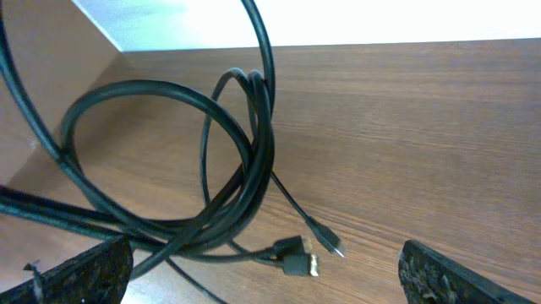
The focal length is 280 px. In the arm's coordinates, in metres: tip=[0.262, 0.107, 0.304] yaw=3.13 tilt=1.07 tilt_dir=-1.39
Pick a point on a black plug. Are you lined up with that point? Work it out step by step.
Black plug: pixel (339, 250)
Spot straight below the gripper: below the image
Offset right in the image ≈ -0.004 m
Offset up in the image ≈ 0.082 m
Image right, in the arm's axes = (cos(yaw), sin(yaw)) = (cos(3.13), sin(3.13)) = (-1.000, 0.012)
Image up, in the arm's axes = (-sin(yaw), cos(yaw)) = (-0.012, -1.000)
Move = offset right × image right + offset up × image up = -0.004 × (-1.000, 0.012) + 0.082 × (-0.012, -1.000) = (0.003, -0.082) m
Goal = tip + move = (0.262, 0.107) + (0.003, -0.082) = (0.265, 0.025) m
Length of the move = √(0.003² + (-0.082)²) = 0.082 m
Lined up (within 0.02 m)? 0.082 ≥ 0.02, so no
